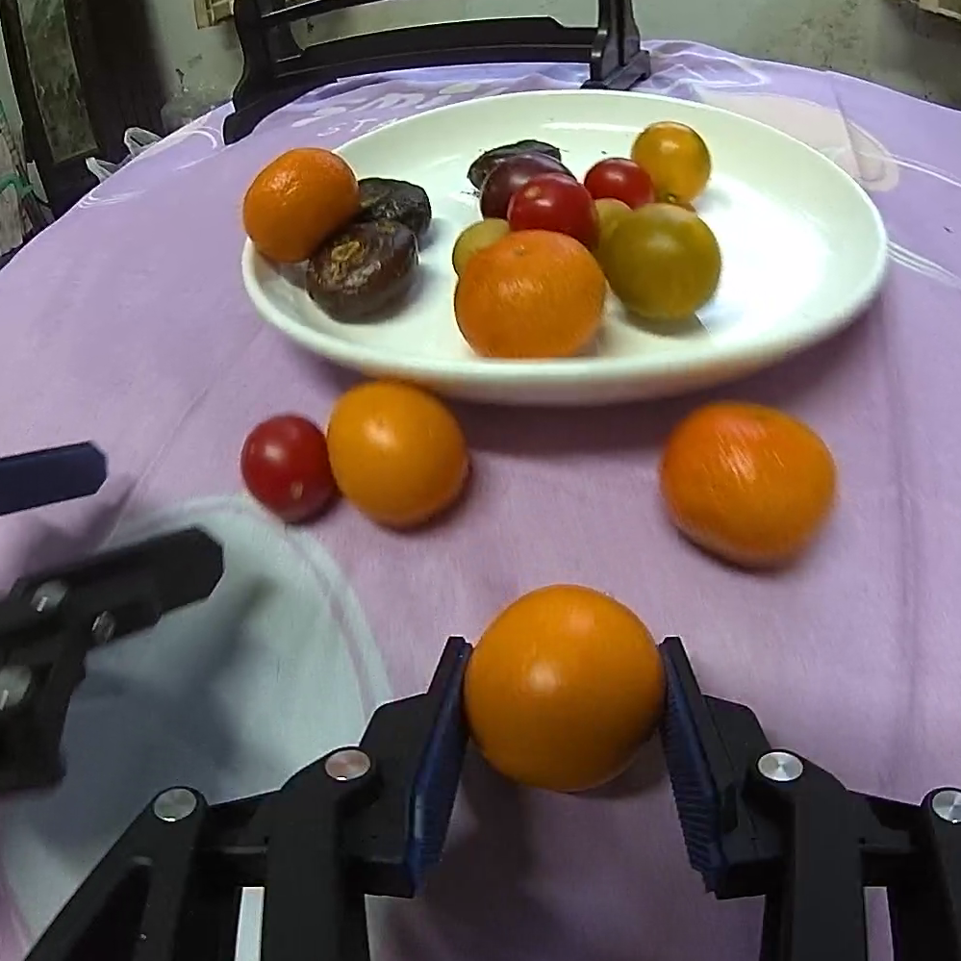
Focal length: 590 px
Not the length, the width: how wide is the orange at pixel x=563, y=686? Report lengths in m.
About 0.035 meters.

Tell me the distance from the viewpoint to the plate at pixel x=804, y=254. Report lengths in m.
Roughly 0.207 meters from the viewpoint.

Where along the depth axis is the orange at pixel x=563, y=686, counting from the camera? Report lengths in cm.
Roughly 9.5 centimeters from the viewpoint.

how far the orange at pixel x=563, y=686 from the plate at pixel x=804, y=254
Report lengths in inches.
I get 7.7 inches.

